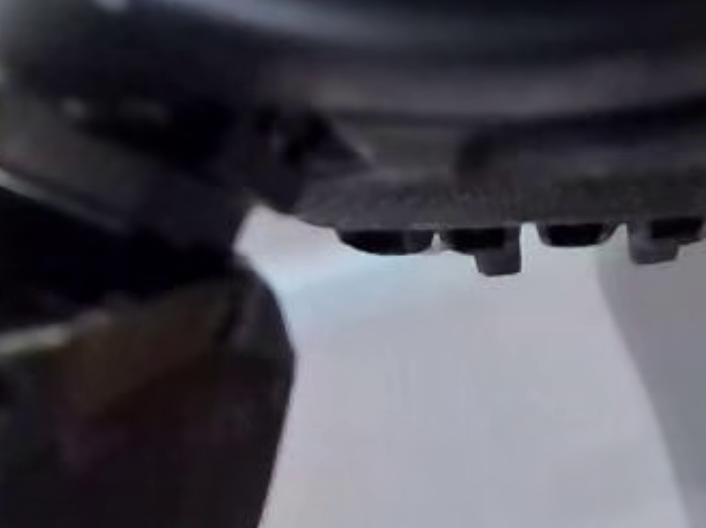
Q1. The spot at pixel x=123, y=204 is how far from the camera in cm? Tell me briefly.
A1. Estimated at 6 cm.

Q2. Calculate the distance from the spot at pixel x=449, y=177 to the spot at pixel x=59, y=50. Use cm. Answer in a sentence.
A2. It's about 3 cm.

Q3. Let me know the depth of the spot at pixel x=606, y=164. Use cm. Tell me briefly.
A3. 6 cm.

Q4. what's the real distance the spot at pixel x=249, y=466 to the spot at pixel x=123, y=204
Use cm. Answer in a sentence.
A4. It comes to 3 cm.

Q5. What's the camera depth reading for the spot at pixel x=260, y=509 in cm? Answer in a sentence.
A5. It's roughly 7 cm from the lens.

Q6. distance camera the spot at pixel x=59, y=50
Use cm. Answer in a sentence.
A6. I'd estimate 6 cm.

